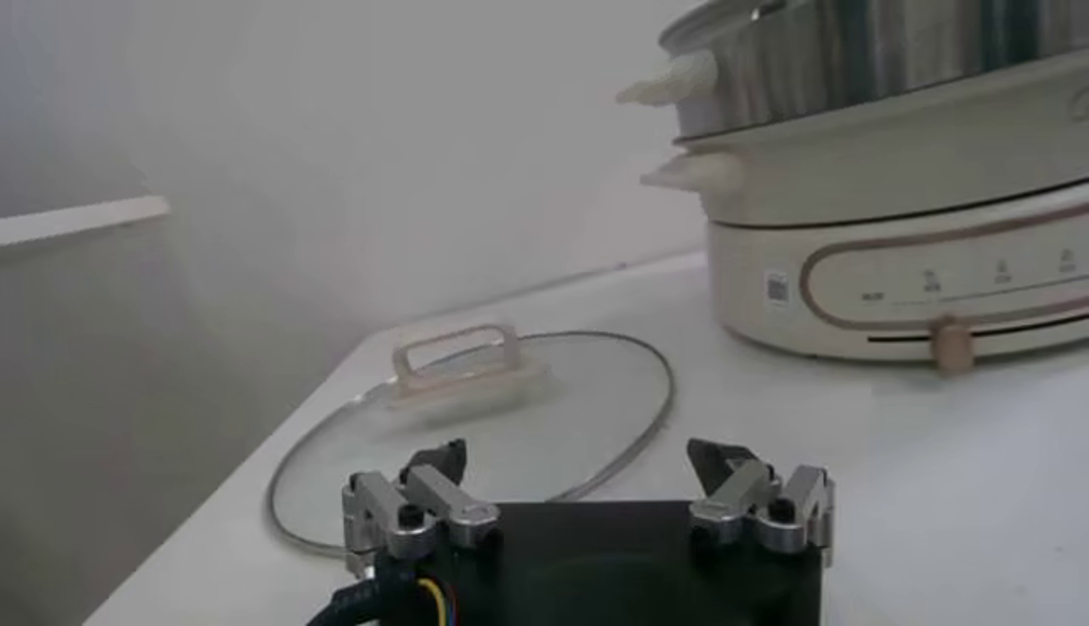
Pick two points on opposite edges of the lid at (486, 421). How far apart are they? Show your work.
Physical size: about 29.1 cm
Endpoints: (278, 470), (671, 378)
Size in pixels = sqrt((671 - 278)^2 + (470 - 378)^2) = 404 px
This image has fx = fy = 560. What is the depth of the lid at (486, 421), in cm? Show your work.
Distance = focal length * physical size / size in pixels = 560 * 29.1 / 404 = 40.3 cm
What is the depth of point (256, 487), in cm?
39.2
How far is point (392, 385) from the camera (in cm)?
52.2
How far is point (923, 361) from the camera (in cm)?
32.2
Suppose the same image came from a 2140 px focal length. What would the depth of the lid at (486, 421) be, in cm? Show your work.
Distance = focal length * physical size / size in pixels = 2140 * 29.1 / 404 = 154.1 cm
